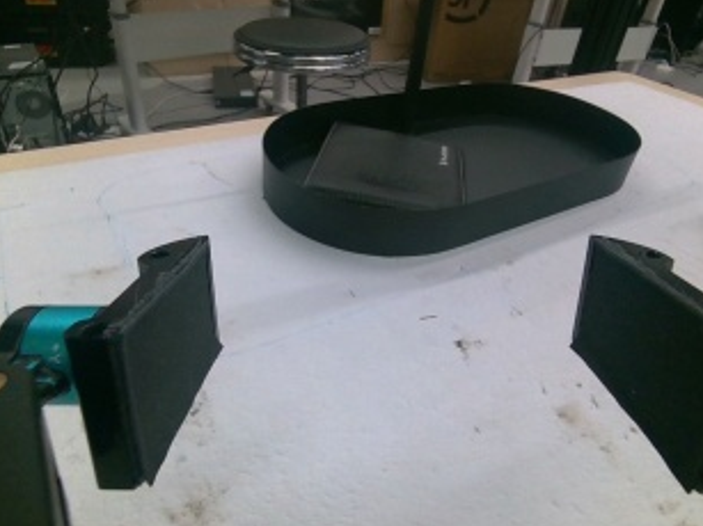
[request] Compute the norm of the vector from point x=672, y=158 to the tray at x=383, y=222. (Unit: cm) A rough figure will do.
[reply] 31
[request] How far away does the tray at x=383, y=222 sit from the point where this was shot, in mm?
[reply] 260
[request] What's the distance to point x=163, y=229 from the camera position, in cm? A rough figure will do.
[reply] 28
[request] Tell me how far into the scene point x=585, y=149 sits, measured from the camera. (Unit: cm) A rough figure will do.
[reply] 41
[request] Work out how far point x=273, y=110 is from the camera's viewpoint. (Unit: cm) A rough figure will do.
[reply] 205
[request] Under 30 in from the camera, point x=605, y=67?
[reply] no
